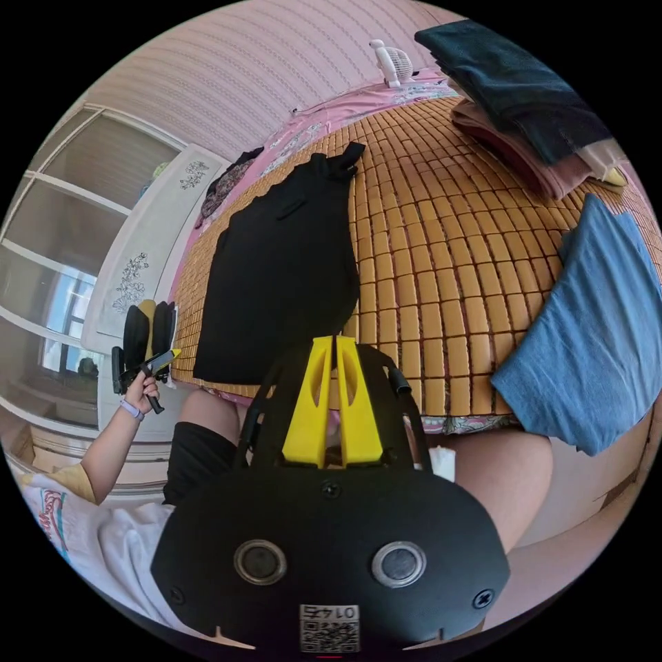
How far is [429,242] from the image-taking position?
20.0 cm

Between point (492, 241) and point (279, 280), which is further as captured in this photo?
point (279, 280)

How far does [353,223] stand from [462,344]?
9.11 inches

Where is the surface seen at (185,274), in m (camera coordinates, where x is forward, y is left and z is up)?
(0.835, 0.766, 0.332)

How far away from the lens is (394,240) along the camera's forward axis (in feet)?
0.743

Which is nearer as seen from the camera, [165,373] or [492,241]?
[492,241]

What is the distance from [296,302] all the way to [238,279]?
0.714 ft

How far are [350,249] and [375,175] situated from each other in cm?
18.0

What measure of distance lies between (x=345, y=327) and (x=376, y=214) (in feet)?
0.580

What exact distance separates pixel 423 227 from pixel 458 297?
106 mm

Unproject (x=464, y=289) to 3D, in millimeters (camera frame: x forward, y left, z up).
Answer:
(170, -142, 48)

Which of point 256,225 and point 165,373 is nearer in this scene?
point 256,225

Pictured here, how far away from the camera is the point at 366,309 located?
228 mm

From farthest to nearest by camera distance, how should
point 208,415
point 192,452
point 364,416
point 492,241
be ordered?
point 208,415 → point 192,452 → point 492,241 → point 364,416

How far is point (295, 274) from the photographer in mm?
306

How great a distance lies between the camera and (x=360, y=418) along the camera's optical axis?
69mm

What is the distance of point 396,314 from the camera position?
8.15 inches

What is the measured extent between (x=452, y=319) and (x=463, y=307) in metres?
0.019

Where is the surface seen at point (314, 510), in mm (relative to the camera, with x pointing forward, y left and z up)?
(38, 4, -45)

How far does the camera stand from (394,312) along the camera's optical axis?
8.18 inches

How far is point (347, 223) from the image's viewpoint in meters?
0.275

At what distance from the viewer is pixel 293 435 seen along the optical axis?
0.063 meters

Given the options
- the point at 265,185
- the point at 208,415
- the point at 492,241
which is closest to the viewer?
the point at 492,241
